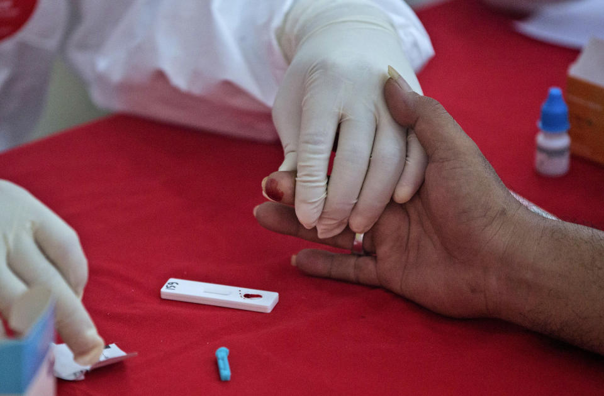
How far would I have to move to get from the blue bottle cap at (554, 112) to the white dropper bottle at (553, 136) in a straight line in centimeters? 2.0 centimetres
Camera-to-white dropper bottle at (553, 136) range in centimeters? 61.4 centimetres
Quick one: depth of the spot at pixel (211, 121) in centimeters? 69.2 centimetres
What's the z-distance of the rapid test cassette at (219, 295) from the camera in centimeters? 51.3 centimetres
